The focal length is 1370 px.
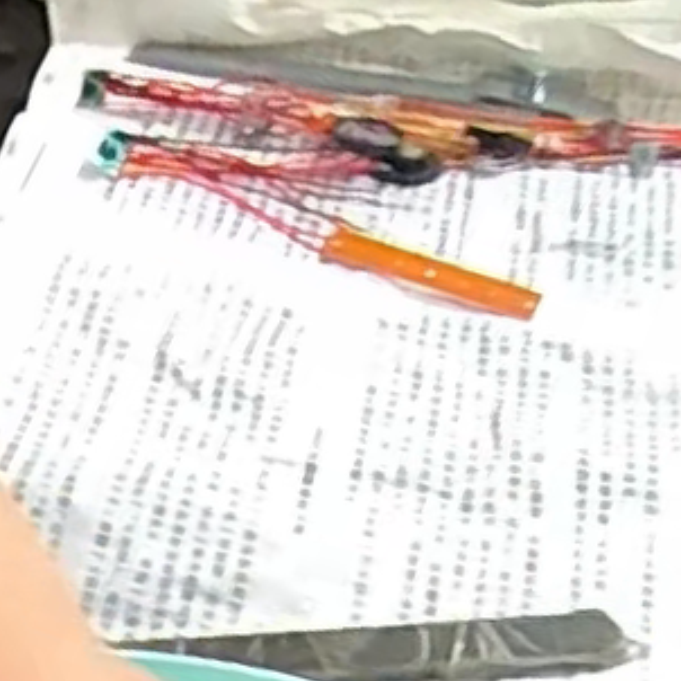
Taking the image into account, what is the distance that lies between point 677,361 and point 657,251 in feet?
0.212

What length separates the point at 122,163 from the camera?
1.698ft

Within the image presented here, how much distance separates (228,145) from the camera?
53.8 cm

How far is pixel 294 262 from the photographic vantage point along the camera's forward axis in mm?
492

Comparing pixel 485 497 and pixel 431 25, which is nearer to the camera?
pixel 485 497

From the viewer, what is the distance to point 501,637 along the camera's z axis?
0.374 meters

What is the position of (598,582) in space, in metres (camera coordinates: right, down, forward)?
(0.075, 0.070, 0.393)

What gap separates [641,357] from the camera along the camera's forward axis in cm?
44.6

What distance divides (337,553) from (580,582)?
71 millimetres

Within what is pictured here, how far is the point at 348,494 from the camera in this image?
0.411 meters

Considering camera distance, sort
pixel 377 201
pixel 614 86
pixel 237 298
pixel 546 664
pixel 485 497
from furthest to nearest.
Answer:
pixel 614 86 > pixel 377 201 > pixel 237 298 > pixel 485 497 > pixel 546 664

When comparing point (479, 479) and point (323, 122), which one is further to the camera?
point (323, 122)

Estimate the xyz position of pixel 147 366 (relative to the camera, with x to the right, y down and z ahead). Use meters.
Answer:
(-0.062, 0.009, 0.444)

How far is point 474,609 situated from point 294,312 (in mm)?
126

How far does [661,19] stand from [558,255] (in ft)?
0.503

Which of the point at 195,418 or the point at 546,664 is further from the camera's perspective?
the point at 195,418

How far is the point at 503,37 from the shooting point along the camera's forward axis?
583 millimetres

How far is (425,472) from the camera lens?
417 mm

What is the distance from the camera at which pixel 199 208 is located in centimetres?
50.9

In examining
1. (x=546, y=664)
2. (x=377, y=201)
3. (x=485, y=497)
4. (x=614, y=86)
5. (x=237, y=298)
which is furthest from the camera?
(x=614, y=86)

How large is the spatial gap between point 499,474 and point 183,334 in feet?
0.374

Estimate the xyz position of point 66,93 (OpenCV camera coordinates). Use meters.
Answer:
(-0.109, -0.097, 0.562)

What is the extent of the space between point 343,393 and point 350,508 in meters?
0.042
